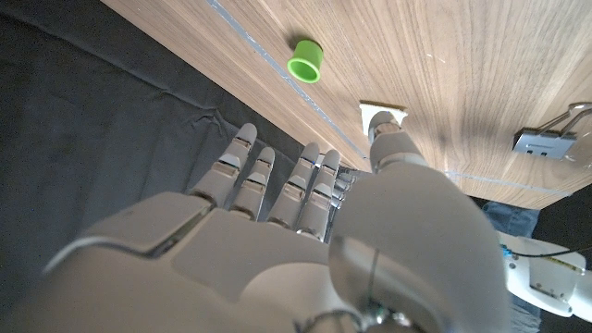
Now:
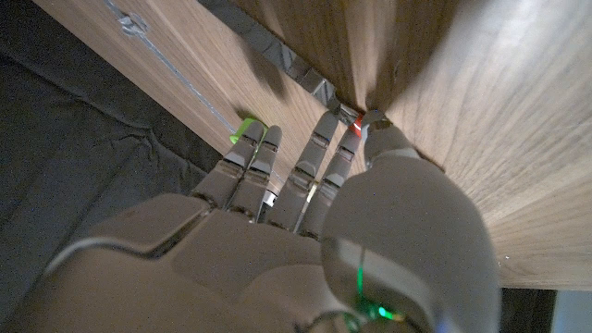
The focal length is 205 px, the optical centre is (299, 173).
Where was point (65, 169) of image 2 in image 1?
[167, 149]
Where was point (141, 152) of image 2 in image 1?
[213, 129]
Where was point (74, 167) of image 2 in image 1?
[173, 147]
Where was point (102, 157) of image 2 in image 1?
[188, 137]
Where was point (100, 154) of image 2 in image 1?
[186, 134]
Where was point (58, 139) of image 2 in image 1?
[159, 126]
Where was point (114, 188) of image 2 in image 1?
[201, 161]
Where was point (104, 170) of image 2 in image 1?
[191, 147]
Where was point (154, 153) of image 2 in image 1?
[223, 128]
